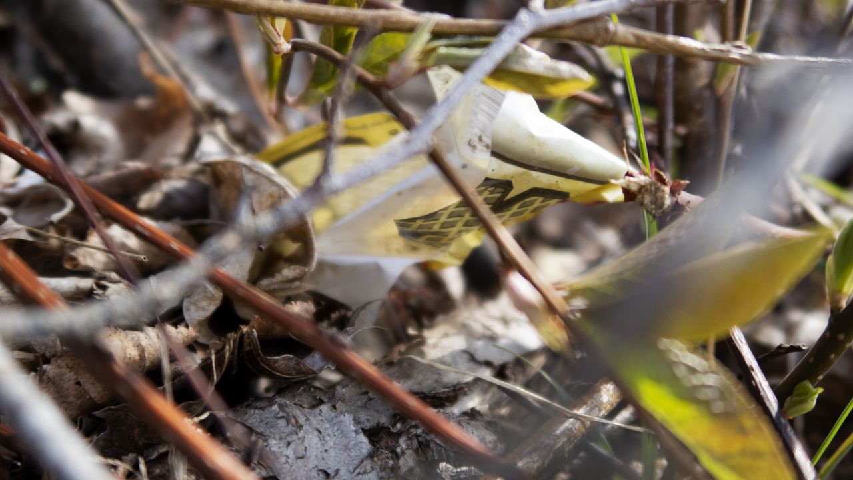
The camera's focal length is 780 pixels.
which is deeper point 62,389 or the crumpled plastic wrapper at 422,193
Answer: crumpled plastic wrapper at 422,193
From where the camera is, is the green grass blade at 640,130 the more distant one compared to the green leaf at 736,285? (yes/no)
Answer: yes
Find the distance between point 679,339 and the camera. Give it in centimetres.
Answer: 19.5
